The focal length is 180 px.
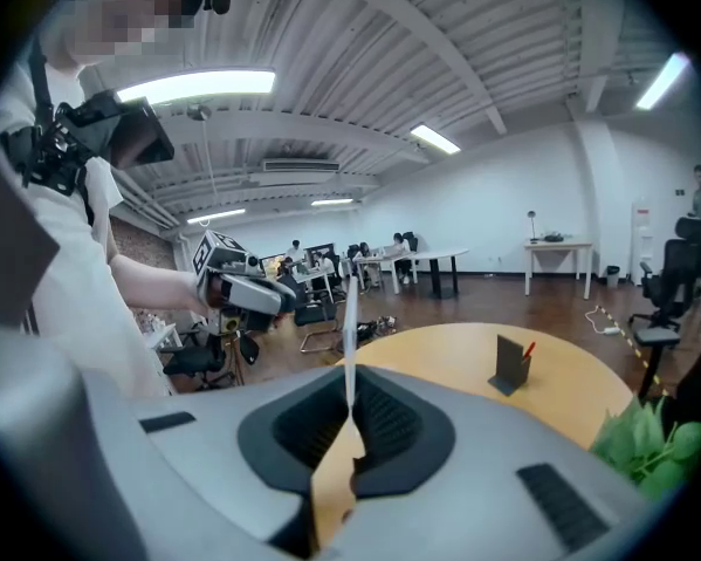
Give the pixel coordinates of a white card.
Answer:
(349, 314)

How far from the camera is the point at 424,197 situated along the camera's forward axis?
3920mm

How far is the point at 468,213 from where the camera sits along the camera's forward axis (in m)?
3.22

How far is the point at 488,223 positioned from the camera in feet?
9.68

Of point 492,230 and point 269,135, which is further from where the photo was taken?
point 492,230

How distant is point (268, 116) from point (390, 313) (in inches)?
133.15

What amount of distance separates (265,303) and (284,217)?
5.66 metres

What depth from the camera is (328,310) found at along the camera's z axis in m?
2.24

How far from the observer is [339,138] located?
2.17 m

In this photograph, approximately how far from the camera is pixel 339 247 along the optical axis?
6330mm

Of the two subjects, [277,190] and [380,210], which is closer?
[277,190]

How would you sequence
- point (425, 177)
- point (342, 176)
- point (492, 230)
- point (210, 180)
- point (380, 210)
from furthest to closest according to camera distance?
point (380, 210) → point (342, 176) → point (425, 177) → point (492, 230) → point (210, 180)

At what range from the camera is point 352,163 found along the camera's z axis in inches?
145.20

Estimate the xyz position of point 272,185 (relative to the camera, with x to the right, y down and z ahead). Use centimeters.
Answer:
(-164.4, -197.4, 321.2)

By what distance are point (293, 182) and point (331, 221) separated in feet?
9.03

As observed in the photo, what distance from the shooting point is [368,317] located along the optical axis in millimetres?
3001

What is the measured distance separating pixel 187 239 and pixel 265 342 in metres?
3.87

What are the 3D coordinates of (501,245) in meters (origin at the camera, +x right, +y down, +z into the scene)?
(3.052, -0.678, 2.877)
